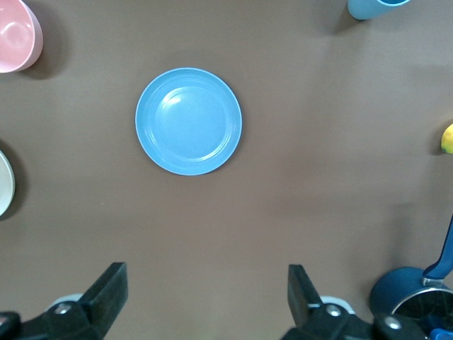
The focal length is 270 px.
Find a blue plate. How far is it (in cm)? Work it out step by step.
Position in the image: (188, 120)
Endpoints: (188, 67), (188, 175)
Size in pixels = 175 - 67 = 108 px
Real size ≈ 20.0 cm
Depth = focal length * real size / size in pixels = 270 * 20.0 / 108 = 50.0 cm
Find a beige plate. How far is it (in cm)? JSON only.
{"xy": [3, 181], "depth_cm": 54.9}
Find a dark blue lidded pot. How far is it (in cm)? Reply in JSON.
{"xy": [417, 304], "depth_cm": 52.2}
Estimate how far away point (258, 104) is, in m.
0.522
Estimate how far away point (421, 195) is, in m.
0.556
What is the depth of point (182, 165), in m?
0.538
